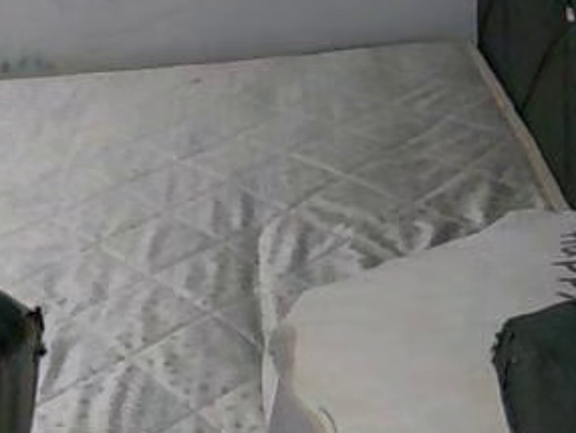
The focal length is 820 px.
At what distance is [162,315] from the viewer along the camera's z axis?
2.505 ft

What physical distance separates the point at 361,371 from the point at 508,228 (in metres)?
0.17

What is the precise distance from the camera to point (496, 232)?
1.918 ft

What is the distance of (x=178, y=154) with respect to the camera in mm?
1057

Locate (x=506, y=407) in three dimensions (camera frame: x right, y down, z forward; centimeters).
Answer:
(2.9, 2.5, 11.0)

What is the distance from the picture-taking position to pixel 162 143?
3.561ft

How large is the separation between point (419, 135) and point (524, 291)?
0.57 metres

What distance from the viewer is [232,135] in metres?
1.08

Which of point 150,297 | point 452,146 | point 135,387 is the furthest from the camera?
point 452,146

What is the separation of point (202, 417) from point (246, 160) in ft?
1.46

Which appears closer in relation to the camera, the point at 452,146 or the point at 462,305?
the point at 462,305

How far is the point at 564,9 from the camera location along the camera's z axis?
87.8cm

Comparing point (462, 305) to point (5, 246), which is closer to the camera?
point (462, 305)

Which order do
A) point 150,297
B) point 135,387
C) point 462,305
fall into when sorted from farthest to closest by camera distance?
point 150,297 → point 135,387 → point 462,305

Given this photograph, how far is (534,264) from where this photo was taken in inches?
20.24

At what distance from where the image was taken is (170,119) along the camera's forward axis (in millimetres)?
1148

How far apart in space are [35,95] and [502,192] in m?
0.74

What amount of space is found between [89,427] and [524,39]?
0.69 meters

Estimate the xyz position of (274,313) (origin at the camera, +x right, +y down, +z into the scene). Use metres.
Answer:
(-0.013, 0.090, 0.759)

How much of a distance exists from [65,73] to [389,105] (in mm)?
559

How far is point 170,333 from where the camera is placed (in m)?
0.74

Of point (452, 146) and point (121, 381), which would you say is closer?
point (121, 381)

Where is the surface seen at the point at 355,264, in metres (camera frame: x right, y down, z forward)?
(0.065, 0.049, 0.818)
